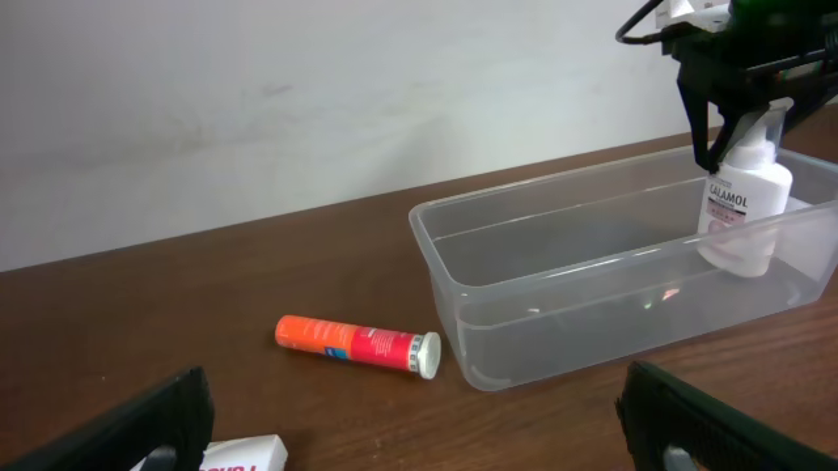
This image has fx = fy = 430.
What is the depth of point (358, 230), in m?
0.550
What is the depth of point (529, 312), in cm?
27.7
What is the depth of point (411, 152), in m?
0.629
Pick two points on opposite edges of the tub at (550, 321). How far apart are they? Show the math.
True span ≈ 16.1 cm
Opposite edges: (616, 163), (657, 345)
Span in pixels = √((657 - 616)² + (345 - 163)²) = 187 px
